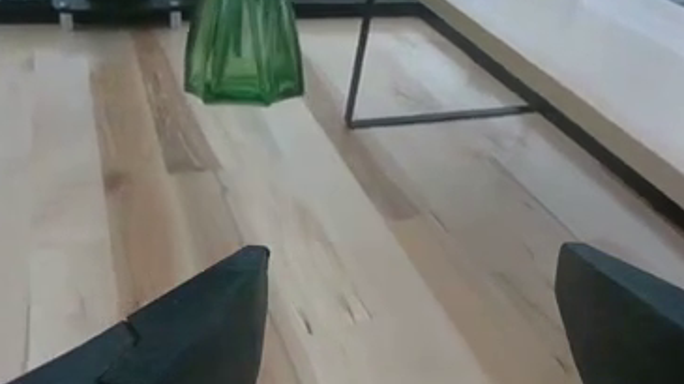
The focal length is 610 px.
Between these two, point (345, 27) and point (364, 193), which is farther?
point (345, 27)

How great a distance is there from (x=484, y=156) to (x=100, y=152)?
1.000ft

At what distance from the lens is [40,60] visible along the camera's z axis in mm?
547

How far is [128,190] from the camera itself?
16.33 inches

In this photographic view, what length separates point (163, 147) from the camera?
46.1 cm

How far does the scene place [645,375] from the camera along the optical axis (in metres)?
0.080

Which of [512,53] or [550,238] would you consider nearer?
[512,53]

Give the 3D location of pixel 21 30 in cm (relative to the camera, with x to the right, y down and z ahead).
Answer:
(-31.3, -15.8, 59.2)

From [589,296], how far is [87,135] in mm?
439

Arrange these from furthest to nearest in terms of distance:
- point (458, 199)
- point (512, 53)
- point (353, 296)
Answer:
point (458, 199), point (353, 296), point (512, 53)

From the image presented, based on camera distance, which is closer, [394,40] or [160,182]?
[160,182]

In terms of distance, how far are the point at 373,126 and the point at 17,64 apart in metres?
0.320

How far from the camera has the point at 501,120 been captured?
56.9cm

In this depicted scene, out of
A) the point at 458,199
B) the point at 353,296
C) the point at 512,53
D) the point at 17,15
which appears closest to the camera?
the point at 512,53

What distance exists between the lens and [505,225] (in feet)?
1.436

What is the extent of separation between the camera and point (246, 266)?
0.095 meters

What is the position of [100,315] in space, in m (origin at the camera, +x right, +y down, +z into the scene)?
(-0.128, 0.065, 0.328)

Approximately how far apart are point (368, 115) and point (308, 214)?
0.159 metres

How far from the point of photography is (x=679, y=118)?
10.65 inches

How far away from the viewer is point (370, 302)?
14.22 inches

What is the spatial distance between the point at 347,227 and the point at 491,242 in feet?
0.329

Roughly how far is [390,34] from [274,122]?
0.264m

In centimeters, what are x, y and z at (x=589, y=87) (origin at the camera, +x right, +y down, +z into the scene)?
(11.9, -5.0, 28.7)
